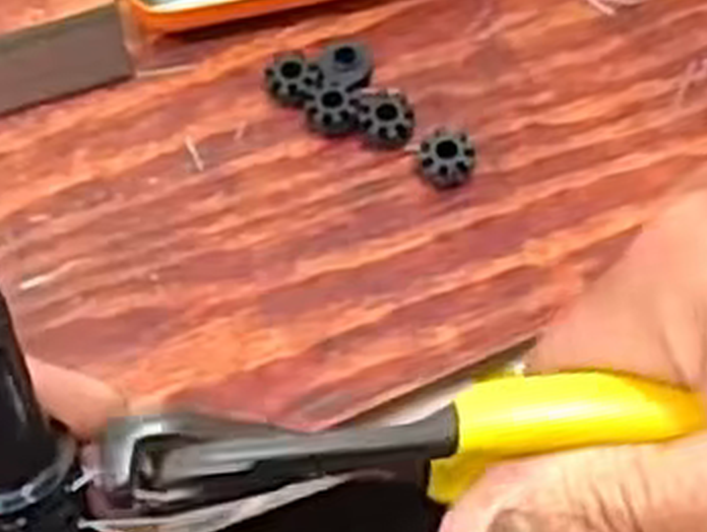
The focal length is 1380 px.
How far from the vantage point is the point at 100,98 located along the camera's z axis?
493 millimetres

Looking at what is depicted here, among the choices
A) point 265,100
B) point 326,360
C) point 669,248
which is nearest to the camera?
point 669,248

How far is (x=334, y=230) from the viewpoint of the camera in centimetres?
46.6

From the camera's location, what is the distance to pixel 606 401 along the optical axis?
0.233 meters

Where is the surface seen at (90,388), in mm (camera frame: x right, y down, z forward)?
(-47, 22, 246)

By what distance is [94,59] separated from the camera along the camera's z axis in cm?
49.8

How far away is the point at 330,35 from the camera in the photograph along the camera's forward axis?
1.642 ft

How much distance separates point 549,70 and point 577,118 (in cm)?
2.2

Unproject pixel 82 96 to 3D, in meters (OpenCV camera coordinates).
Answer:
(-0.098, -0.061, 0.494)

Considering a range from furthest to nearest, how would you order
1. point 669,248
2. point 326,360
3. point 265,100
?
point 265,100 > point 326,360 > point 669,248

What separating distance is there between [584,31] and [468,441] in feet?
0.991

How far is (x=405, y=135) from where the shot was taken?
47.5cm

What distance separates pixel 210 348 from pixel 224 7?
13.7 centimetres

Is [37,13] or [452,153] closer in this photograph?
[452,153]

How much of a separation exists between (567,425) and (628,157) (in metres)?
0.261

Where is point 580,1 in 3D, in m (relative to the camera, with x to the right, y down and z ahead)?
(0.084, -0.099, 0.510)

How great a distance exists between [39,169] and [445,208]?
142 mm

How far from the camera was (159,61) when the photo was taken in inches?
19.76

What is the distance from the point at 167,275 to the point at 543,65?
0.155m

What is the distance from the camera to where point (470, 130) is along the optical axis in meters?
0.481

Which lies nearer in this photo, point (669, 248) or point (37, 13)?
point (669, 248)

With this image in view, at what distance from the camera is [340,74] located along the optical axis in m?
0.483
